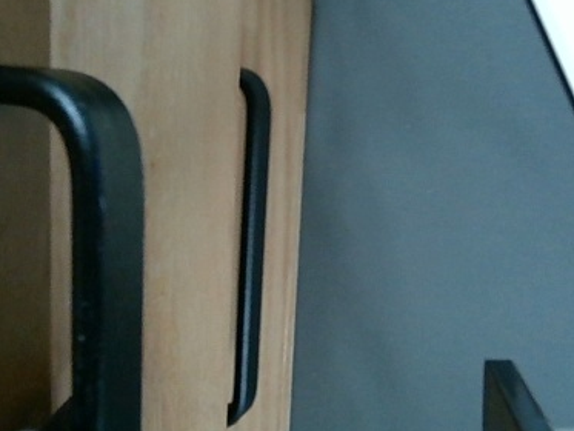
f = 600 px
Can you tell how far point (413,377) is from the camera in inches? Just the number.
15.6
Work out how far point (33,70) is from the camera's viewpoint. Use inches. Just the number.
4.7
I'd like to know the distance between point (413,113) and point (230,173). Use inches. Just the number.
6.4
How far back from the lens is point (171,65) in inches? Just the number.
7.7
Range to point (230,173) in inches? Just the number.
9.5
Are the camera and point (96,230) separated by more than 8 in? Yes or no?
No
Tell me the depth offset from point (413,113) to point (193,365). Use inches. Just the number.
-5.1
